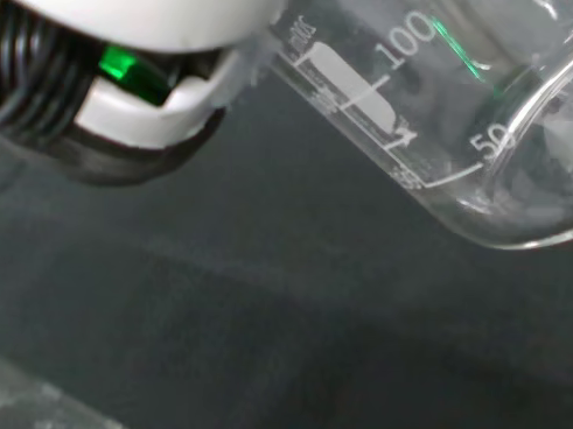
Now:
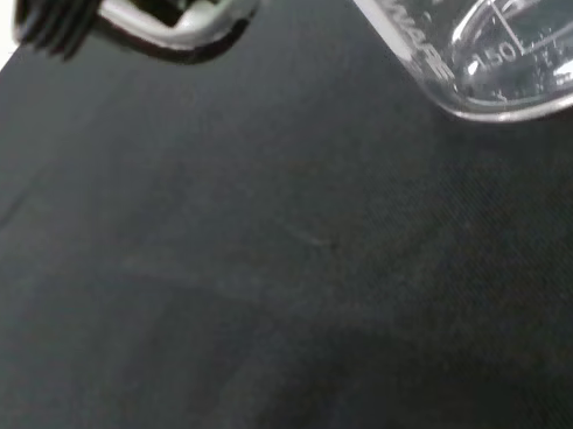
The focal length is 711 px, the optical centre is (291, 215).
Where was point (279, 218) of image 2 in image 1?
[297, 223]
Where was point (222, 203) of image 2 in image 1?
[242, 202]
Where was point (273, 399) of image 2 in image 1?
[301, 366]
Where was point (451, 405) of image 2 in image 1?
[443, 378]
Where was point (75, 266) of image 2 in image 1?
[95, 239]
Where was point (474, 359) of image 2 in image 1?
[461, 348]
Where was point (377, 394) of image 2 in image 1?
[387, 368]
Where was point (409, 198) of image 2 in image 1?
[410, 223]
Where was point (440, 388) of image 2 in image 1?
[435, 367]
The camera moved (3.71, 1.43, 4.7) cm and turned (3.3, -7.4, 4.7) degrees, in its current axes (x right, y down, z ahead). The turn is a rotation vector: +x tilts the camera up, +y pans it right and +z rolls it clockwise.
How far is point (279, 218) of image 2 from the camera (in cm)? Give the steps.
Match in image 1: (297, 223)
Lens distortion: small
Corrected for the turn = (297, 223) rotated by (-3.3, 7.4, -4.7) degrees = (392, 260)
Disparity in x = 392 − 279 = 113 px
Pixels from centre = 392 − 291 = 101 px
Depth = (focal length × move right − pixels from centre × move ahead) ÷ disparity = (711 × 3.71 − 101 × 4.7) ÷ 113 = (2637.81 − 474.7) ÷ 113 = 2163.11 ÷ 113 = 19.1 cm
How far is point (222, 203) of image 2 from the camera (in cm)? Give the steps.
Match in image 1: (242, 202)
Lens distortion: small
Corrected for the turn = (242, 202) rotated by (-3.3, 7.4, -4.7) degrees = (335, 243)
Disparity in x = 335 − 222 = 113 px
Pixels from centre = 335 − 291 = 44 px
Depth = (focal length × move right − pixels from centre × move ahead) ÷ disparity = (711 × 3.71 − 44 × 4.7) ÷ 113 = (2637.81 − 206.8) ÷ 113 = 2431.01 ÷ 113 = 21.5 cm
